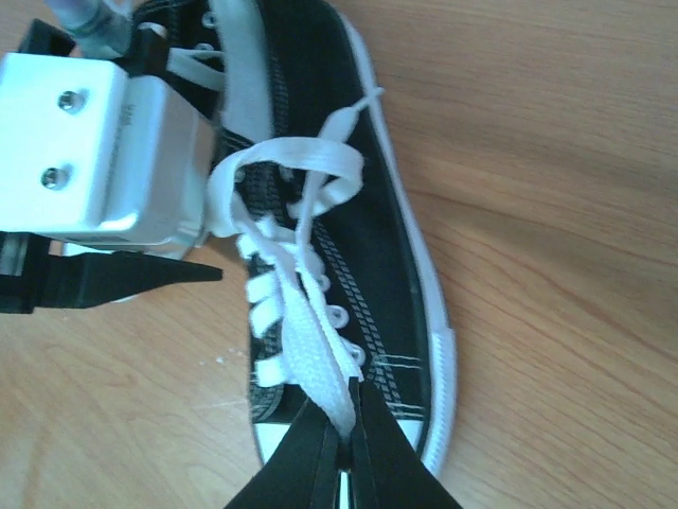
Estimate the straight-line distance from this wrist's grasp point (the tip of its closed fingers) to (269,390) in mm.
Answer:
80

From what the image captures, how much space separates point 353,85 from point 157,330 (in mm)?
183

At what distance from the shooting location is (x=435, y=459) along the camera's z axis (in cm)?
15.9

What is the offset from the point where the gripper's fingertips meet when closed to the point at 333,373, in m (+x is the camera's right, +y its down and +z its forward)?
(-0.002, -0.009, -0.009)

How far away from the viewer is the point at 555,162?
178 mm

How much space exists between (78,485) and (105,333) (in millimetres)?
97

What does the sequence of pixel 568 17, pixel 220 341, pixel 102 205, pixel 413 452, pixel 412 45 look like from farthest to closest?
pixel 220 341 > pixel 412 45 > pixel 568 17 > pixel 102 205 > pixel 413 452

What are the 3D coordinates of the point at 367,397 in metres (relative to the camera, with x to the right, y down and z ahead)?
(0.005, 0.027, 0.079)

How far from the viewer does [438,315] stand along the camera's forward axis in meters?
0.170

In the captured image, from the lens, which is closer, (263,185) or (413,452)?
(413,452)

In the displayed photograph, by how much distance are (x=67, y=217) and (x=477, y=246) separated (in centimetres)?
15.5

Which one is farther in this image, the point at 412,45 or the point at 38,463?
the point at 38,463

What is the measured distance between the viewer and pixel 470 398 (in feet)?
0.588

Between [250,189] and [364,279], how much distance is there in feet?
0.191

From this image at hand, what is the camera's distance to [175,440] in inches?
9.38

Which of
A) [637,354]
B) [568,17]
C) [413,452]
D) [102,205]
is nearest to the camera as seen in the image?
[413,452]

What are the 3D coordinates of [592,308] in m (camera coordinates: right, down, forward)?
(0.102, 0.022, 0.166)

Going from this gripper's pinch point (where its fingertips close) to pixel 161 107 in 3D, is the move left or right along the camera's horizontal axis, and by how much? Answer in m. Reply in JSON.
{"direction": "left", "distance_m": 0.048}

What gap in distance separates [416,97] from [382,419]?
176 mm

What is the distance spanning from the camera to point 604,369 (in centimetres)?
16.1

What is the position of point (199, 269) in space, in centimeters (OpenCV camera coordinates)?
(-6.6, 0.8, 19.5)

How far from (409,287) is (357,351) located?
0.033 m

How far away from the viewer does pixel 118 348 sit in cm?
26.5

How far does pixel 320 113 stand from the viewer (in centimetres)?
18.7

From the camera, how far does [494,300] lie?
18.1 centimetres

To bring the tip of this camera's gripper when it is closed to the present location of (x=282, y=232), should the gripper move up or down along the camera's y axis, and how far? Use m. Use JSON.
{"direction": "up", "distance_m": 0.042}

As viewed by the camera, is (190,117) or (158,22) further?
(158,22)
